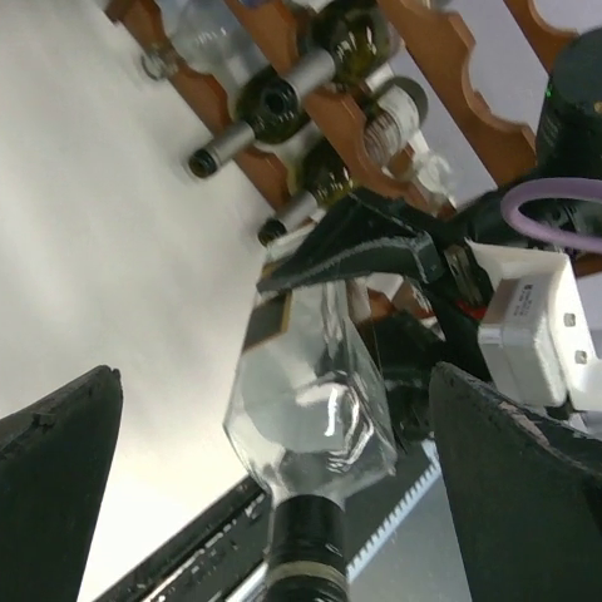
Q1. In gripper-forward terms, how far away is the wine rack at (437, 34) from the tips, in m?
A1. 0.308 m

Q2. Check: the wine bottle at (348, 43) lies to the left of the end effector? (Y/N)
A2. N

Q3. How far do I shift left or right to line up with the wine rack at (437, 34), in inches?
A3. Right 4.5 in

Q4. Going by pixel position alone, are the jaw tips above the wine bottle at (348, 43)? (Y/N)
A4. N

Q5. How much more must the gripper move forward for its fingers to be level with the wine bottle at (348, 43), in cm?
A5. 38.1 cm

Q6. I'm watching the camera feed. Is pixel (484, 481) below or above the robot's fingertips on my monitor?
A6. Below

